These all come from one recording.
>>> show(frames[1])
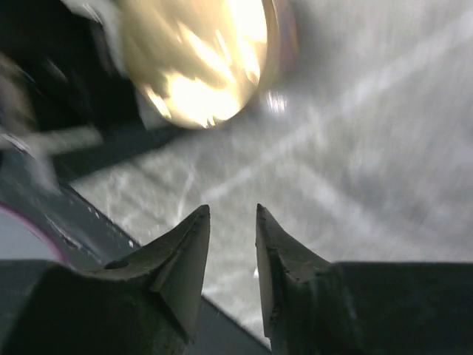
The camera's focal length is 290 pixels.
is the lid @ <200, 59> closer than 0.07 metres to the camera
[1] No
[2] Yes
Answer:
[1] No
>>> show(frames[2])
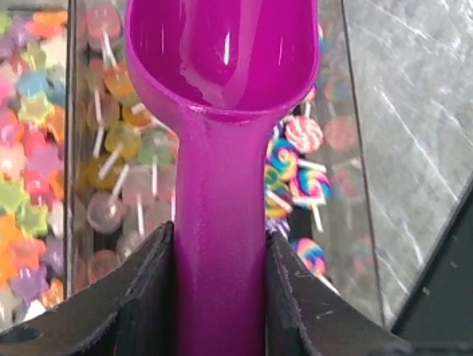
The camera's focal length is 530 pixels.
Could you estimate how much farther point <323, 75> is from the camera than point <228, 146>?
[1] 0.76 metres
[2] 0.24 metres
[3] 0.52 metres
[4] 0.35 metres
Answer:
[2] 0.24 metres
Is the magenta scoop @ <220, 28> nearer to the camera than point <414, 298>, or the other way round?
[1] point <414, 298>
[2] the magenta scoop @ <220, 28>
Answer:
[2] the magenta scoop @ <220, 28>
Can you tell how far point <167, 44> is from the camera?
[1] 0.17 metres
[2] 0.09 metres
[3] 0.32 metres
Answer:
[1] 0.17 metres
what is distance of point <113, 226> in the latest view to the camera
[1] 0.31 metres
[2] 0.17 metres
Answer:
[1] 0.31 metres
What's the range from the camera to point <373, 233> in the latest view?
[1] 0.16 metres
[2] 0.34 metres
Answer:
[2] 0.34 metres
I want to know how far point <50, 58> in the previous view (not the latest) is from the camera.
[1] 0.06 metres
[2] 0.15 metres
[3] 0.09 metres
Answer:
[2] 0.15 metres
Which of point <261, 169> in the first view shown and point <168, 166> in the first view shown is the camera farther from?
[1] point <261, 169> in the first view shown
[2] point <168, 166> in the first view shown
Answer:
[2] point <168, 166> in the first view shown
